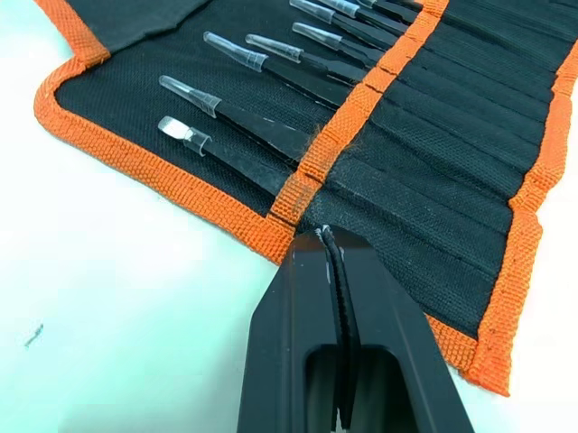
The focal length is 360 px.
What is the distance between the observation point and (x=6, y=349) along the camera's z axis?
0.088 m

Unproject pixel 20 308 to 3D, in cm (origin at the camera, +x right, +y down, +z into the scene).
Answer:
(-7.2, 2.5, 9.3)

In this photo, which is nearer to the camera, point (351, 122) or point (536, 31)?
point (351, 122)

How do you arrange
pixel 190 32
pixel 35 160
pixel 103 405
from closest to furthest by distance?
pixel 103 405 → pixel 35 160 → pixel 190 32

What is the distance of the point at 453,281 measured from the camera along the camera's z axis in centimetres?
10.4

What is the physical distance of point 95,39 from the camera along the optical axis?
12.8 cm

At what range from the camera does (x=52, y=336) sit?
0.297ft

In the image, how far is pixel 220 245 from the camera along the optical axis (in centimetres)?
10.5

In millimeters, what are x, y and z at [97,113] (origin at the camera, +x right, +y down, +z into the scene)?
(-64, -34, 118)

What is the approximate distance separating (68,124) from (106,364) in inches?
3.04

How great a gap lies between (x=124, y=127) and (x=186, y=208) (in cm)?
3.7

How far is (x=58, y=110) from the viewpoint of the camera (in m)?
0.117

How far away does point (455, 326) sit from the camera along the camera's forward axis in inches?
3.86

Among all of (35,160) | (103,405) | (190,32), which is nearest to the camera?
(103,405)

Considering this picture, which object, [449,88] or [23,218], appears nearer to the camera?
[23,218]

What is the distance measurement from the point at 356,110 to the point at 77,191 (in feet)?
0.326

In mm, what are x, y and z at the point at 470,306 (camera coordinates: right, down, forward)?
(52, 27, 101)

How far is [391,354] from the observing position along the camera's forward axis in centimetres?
5.7

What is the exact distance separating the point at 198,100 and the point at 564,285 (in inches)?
5.36

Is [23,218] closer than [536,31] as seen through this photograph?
Yes

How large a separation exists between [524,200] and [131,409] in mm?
136

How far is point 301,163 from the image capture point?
0.382ft

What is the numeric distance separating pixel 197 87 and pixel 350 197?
70 millimetres
